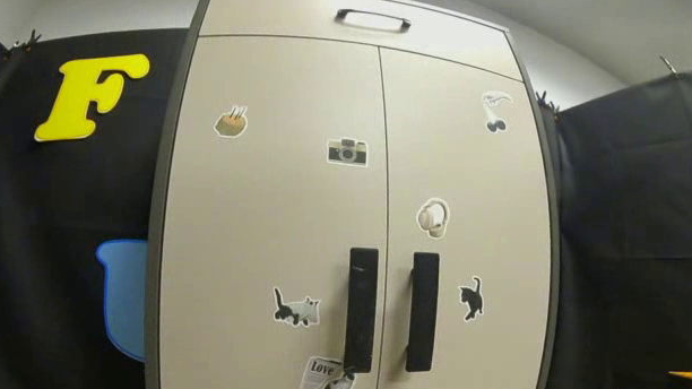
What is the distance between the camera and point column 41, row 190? About 66.1 cm.
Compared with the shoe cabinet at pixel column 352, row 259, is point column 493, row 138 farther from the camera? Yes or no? Yes.
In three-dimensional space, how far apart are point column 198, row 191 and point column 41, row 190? About 63.4 cm.
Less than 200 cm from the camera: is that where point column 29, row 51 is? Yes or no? Yes.
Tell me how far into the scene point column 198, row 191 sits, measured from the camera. About 38.0 cm.
